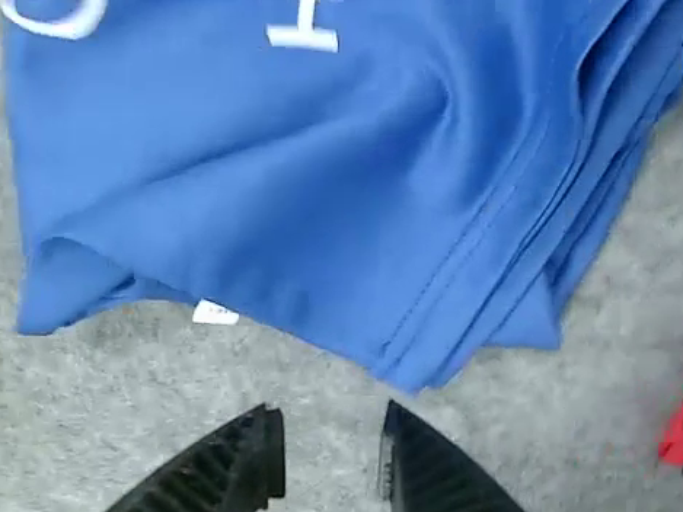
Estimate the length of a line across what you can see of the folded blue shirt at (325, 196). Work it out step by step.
Real size ≈ 18.0 cm
Edges: (18, 196), (626, 196)
Size in the image = 626 - 18 = 608 px
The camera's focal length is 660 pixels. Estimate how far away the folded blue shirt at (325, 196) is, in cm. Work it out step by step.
Distance = focal length · real size / size in the image = 660 · 18.0 / 608 = 19.5 cm
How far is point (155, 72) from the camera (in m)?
0.18
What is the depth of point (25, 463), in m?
0.25
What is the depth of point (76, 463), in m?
0.25
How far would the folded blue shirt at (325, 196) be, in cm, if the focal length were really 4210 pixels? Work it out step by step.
Distance = focal length · real size / size in the image = 4210 · 18.0 / 608 = 124.6 cm
